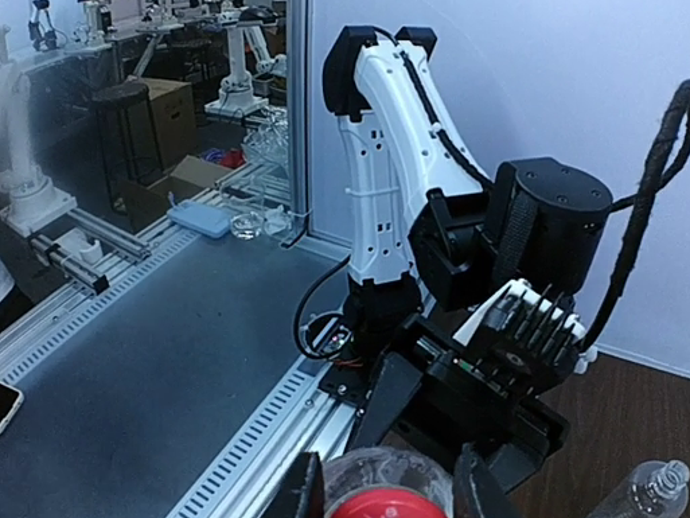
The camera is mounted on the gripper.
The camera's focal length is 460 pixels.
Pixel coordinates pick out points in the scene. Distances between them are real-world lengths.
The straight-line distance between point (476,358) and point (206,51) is 3869 mm.
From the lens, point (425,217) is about 320 mm away.
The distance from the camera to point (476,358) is 184 mm.
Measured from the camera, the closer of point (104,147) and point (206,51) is point (104,147).
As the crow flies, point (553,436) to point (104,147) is 2710 mm.
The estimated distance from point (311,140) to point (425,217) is 482 mm.
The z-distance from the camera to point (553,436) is 194 mm.
